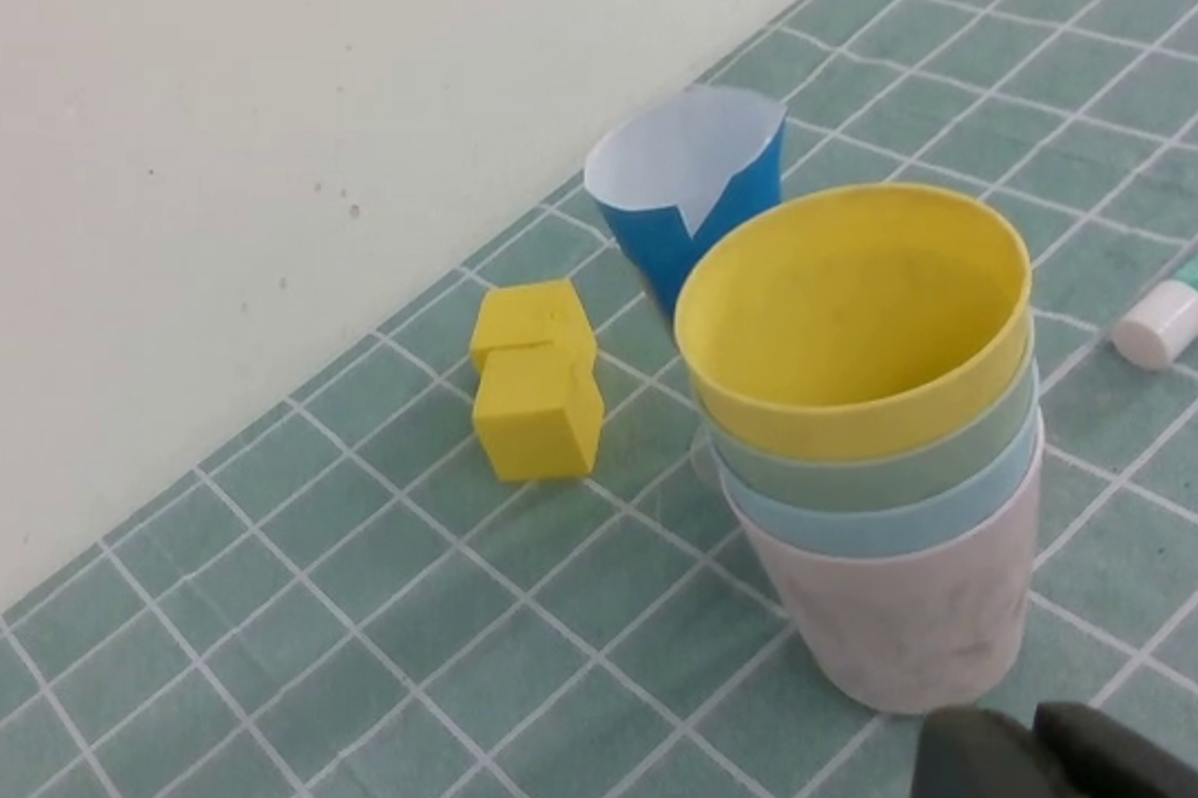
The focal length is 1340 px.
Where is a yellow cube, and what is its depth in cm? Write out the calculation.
Pixel: (539, 411)
Edge pixels: (539, 346), (539, 477)
Size in the image = 477 - 346 = 131 px
True size ≈ 4.9 cm
Depth = focal length × true size / size in the image = 1340 × 4.9 / 131 = 50.1 cm
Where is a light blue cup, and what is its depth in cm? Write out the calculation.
Pixel: (687, 171)
Edge pixels: (616, 241), (780, 140)
Size in the image = √((780 - 616)² + (241 - 140)²) = 193 px
True size ≈ 5.4 cm
Depth = focal length × true size / size in the image = 1340 × 5.4 / 193 = 37.5 cm
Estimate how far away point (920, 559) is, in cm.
32.0
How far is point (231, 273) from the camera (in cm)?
55.8
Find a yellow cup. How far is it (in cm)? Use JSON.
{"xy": [855, 322], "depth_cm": 35.7}
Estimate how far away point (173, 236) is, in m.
0.54
